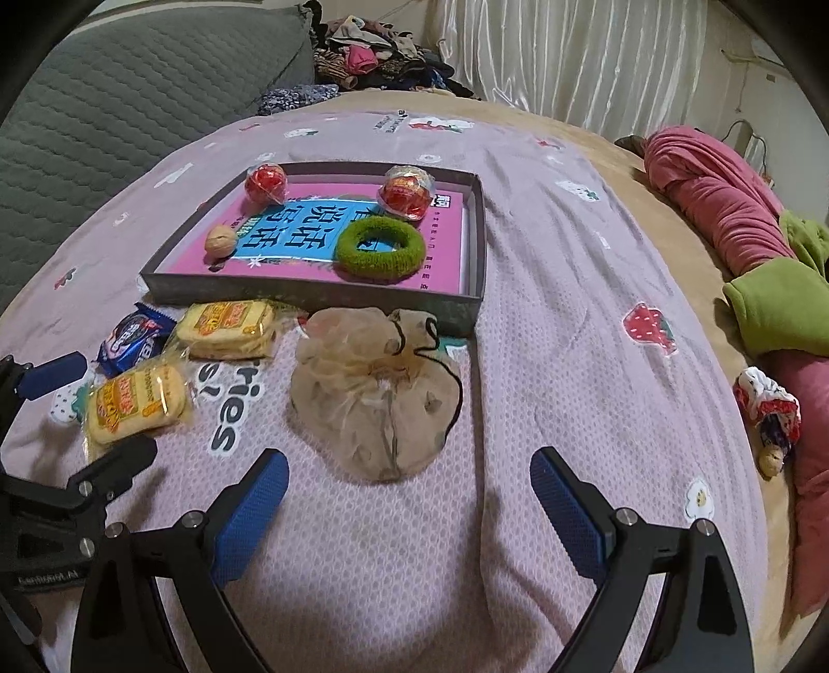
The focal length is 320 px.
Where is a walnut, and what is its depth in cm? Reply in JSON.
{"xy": [222, 239], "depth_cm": 24.1}
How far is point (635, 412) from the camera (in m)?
0.172
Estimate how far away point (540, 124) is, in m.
0.829
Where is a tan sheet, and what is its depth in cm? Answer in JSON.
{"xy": [586, 140], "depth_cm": 80.6}
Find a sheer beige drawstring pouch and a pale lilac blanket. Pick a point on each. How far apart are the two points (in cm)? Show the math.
Sheer beige drawstring pouch: at (376, 394), depth ≈ 14.6 cm
Pale lilac blanket: at (544, 321), depth ≈ 22.1 cm
Difference across the image ≈ 12.3 cm
Depth difference = 22.1 - 14.6 = 7.5 cm
Straight-line distance = √(difference across the image² + depth difference²) = √(12.3² + 7.5²) = 14.4 cm
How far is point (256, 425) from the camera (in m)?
0.161
